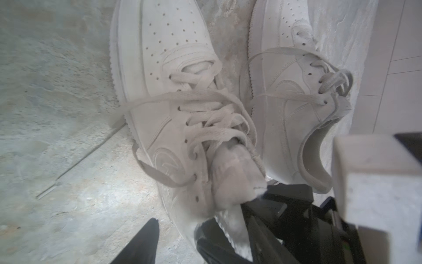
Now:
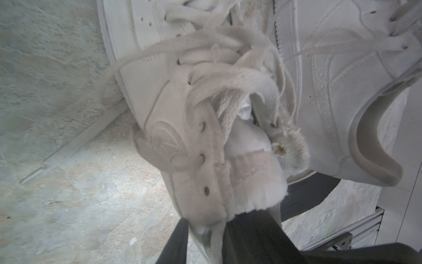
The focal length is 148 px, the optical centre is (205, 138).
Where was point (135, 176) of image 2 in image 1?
[132, 188]
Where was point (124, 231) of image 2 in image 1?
[120, 236]
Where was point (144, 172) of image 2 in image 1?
[140, 184]
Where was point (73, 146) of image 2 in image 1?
[81, 164]
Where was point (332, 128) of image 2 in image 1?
[287, 150]
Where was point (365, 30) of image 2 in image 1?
[305, 86]
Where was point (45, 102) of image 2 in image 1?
[61, 128]
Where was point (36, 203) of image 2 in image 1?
[44, 214]
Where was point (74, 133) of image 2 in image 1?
[83, 153]
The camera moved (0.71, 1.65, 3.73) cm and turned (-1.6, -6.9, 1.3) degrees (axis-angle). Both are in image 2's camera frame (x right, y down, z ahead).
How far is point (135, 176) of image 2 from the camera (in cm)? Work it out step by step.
In image 1: (132, 188)
Lens distortion: small
With the camera's turn undone = (132, 188) rotated by (1.6, 6.9, -1.3) degrees = (155, 182)
Disparity in x = 155 − 135 = 20 px
Pixels from centre = 155 − 205 = -50 px
Depth = (focal length × move right − pixels from centre × move ahead) / disparity = (148 × 0.71 − (-50) × 3.73) / 20 = (105.08 − (-186.5)) / 20 = 291.58 / 20 = 14.6 cm
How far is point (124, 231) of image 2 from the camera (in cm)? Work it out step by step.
In image 1: (120, 236)
Lens distortion: small, but non-square pixels can throw off triangulation
Estimated depth ≈ 15.6 cm
